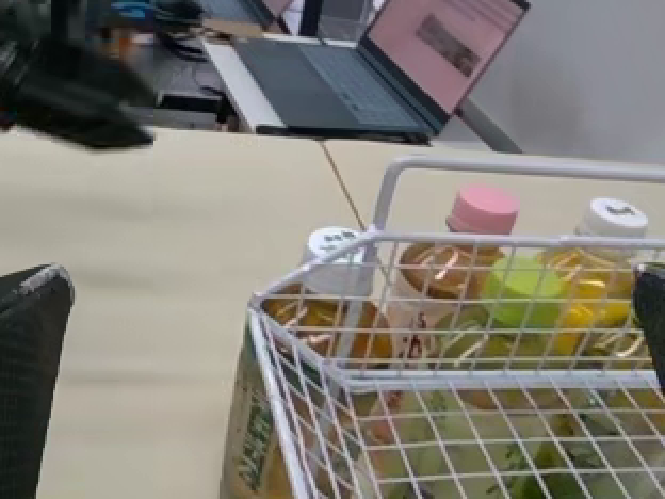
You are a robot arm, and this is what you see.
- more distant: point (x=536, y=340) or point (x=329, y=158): point (x=329, y=158)
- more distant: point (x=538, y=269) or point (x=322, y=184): point (x=322, y=184)
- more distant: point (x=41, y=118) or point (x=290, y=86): point (x=290, y=86)
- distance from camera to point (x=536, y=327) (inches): 13
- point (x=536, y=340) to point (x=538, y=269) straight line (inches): 1
